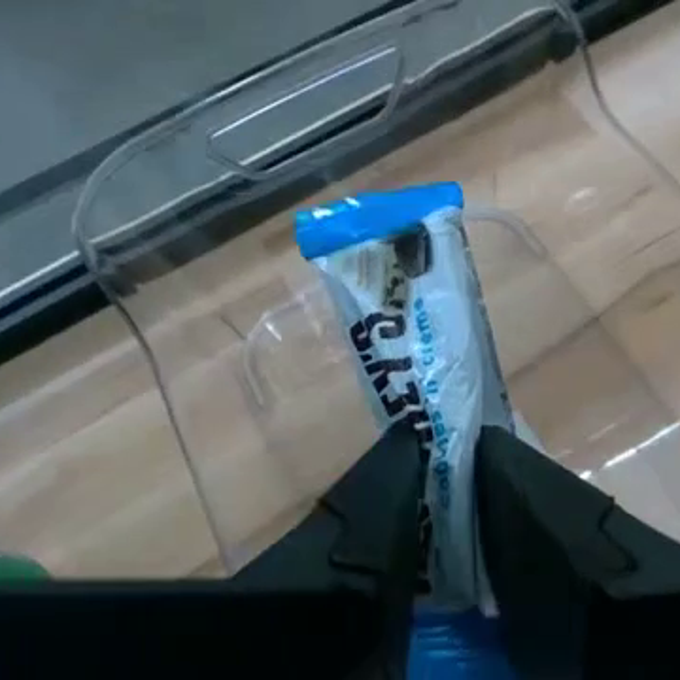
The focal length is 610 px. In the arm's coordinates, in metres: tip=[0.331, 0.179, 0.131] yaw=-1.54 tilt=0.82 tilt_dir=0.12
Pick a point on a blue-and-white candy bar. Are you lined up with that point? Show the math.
Blue-and-white candy bar: pixel (416, 322)
Going straight down, the gripper lands at: (449, 451)
Gap right in the image ≈ -0.005 m
Gap up in the image ≈ 0.019 m
Image right, in the arm's axes = (cos(yaw), sin(yaw)) = (cos(-1.54), sin(-1.54)) = (0.031, -1.000)
Image up, in the arm's axes = (-sin(yaw), cos(yaw)) = (1.000, 0.031)
Move = gap right * image right + gap up * image up = -0.005 * (0.031, -1.000) + 0.019 * (1.000, 0.031) = (0.019, 0.006) m
Target = tip + move = (0.331, 0.179) + (0.019, 0.006) = (0.350, 0.185) m
Distance to move = sqrt(0.019^2 + 0.006^2) = 0.01992 m
Lined up (within 0.02 m)? 0.01992 < 0.02, so yes
